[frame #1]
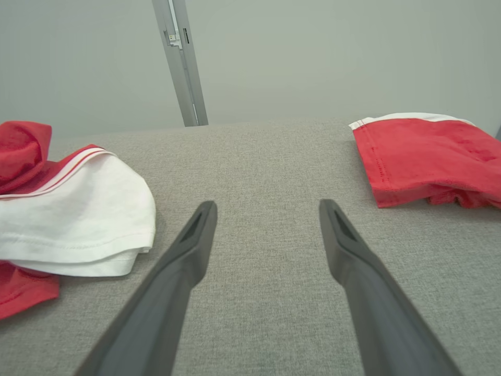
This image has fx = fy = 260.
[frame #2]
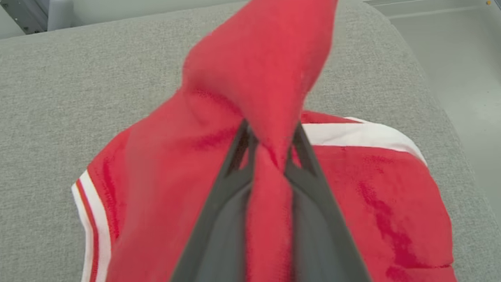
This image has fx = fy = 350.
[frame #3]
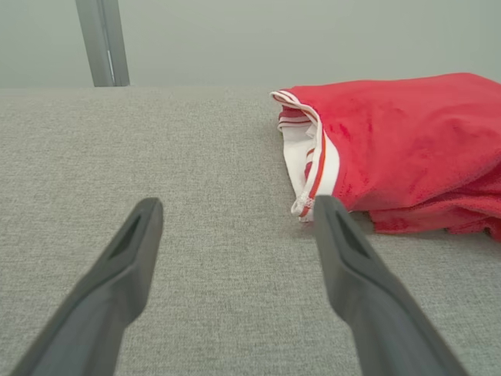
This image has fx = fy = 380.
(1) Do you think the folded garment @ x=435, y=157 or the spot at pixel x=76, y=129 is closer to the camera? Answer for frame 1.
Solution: The folded garment @ x=435, y=157
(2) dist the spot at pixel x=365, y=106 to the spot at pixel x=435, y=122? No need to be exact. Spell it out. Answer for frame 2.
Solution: Fifty-five millimetres
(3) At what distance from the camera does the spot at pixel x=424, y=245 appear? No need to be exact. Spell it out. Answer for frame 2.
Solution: Two hundred thirteen millimetres
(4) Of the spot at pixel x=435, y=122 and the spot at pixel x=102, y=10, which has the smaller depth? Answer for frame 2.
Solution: The spot at pixel x=435, y=122
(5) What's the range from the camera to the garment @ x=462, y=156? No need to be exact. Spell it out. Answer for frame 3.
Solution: Two hundred twenty-three millimetres
